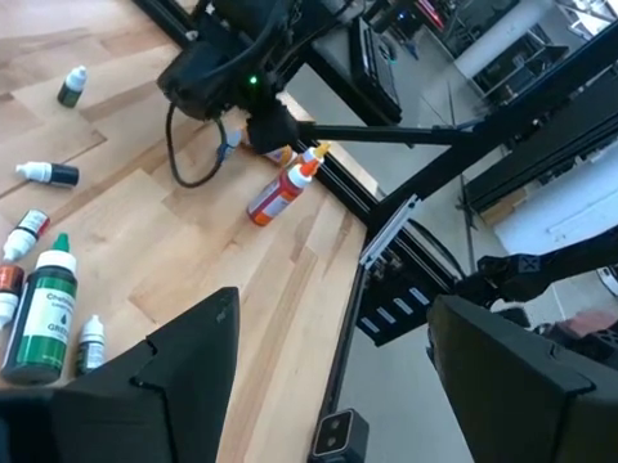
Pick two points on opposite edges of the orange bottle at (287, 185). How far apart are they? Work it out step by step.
Real span ≈ 11.4 cm
Opposite edges: (251, 219), (317, 159)
Span in pixels = √((317 - 251)² + (219 - 159)²) = 89 px
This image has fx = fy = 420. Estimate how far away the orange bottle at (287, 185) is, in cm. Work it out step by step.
Depth = focal length × real span / span in pixels = 420 × 11.4 / 89 = 53.8 cm
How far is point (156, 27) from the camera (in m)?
0.634
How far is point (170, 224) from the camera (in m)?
0.448
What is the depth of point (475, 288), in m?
0.767
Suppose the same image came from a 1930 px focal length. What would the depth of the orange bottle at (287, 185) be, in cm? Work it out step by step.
Depth = focal length × real span / span in pixels = 1930 × 11.4 / 89 = 247.2 cm
